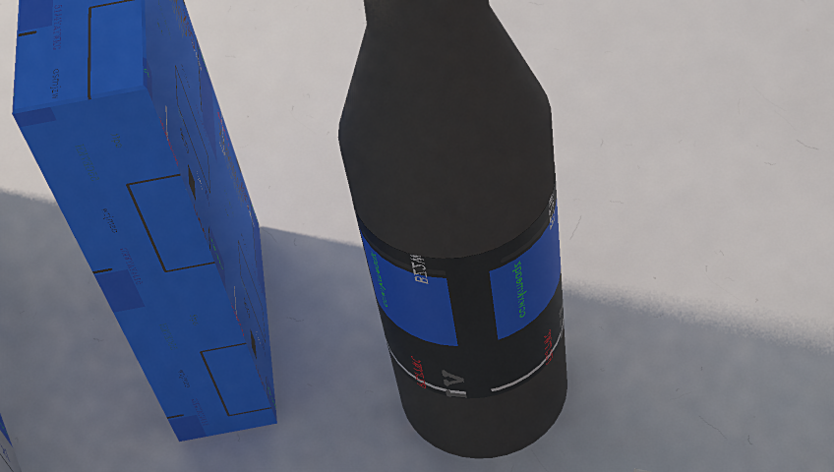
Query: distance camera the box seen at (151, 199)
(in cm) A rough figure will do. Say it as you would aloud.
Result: thirty-nine centimetres
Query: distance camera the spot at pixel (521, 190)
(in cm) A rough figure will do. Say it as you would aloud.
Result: thirty-seven centimetres
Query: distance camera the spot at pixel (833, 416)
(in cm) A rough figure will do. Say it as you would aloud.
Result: forty-seven centimetres
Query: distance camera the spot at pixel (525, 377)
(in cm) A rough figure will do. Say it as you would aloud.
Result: forty-four centimetres
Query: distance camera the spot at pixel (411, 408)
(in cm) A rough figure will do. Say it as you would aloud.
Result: forty-seven centimetres
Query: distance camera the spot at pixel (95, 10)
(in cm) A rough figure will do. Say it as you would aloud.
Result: thirty-eight centimetres
